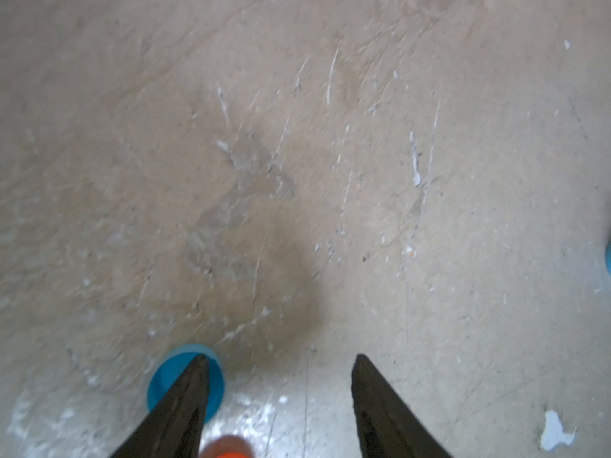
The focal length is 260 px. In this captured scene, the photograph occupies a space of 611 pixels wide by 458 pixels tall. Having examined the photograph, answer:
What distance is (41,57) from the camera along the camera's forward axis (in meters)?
0.080

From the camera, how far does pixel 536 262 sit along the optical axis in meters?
0.166

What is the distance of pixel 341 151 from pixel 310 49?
0.045 metres

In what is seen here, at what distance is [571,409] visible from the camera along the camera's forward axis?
17.3 cm

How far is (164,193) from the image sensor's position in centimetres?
9.3

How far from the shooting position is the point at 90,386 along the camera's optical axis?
8.3 centimetres

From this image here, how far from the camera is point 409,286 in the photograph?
132 mm

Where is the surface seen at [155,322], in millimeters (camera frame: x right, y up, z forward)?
(-56, -32, 90)

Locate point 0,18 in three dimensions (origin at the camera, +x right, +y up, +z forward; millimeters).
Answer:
(-102, 66, 76)

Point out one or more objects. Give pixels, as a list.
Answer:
- blue cap [161,386]

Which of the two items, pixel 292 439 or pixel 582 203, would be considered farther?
pixel 582 203

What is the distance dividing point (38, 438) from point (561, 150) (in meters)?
0.291

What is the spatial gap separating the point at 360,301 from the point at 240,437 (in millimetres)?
71

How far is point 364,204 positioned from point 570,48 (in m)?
0.190

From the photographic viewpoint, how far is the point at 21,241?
7.7 cm

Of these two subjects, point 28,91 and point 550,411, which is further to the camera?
point 550,411

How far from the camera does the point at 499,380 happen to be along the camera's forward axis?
152 mm

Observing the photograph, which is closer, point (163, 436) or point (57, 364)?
point (163, 436)
